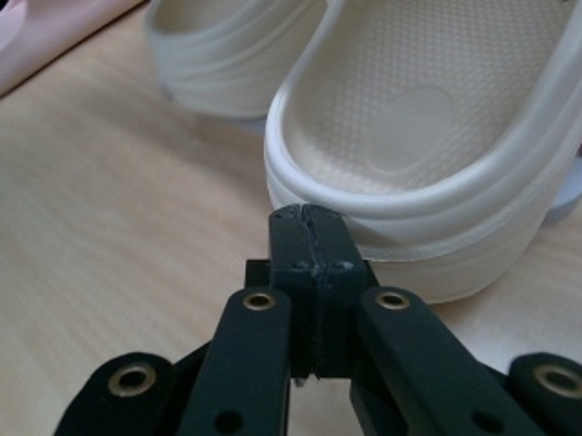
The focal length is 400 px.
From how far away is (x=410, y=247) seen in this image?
98 mm

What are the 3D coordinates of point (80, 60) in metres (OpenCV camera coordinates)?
(-0.178, -0.133, 0.323)

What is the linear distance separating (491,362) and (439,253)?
54 millimetres

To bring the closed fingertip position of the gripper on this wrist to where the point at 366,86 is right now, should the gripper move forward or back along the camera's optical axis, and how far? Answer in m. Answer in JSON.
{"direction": "forward", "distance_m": 0.032}

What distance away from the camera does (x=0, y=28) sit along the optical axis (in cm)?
33.7

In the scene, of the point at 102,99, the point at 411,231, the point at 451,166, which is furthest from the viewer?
the point at 102,99

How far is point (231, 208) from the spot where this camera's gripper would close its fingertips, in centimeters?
8.5

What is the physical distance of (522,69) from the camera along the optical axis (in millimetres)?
116

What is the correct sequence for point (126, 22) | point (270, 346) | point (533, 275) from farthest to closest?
1. point (126, 22)
2. point (533, 275)
3. point (270, 346)

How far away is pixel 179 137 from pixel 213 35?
8.4 centimetres

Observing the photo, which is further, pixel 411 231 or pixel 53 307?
pixel 53 307

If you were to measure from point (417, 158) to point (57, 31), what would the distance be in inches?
13.26

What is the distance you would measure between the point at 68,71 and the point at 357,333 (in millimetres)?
346

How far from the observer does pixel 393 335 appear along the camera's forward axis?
64 mm

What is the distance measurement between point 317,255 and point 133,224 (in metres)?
0.151

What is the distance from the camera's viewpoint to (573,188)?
13.6cm

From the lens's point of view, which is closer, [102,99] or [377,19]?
[377,19]

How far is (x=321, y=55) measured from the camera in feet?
0.463

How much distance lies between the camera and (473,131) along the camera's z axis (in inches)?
4.67

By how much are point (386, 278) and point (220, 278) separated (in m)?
0.085

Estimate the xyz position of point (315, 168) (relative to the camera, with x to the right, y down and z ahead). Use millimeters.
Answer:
(8, -17, 137)

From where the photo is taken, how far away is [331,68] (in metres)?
0.145

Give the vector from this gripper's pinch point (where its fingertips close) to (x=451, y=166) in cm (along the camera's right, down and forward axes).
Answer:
(4.4, -2.1, 0.5)

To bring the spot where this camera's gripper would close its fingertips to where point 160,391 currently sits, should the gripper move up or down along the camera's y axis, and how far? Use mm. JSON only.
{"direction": "down", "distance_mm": 18}

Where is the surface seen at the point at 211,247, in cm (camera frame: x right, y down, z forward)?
(-3.7, 1.4, 18.2)

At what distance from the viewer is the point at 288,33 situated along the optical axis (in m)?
0.172

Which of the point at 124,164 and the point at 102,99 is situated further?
the point at 102,99
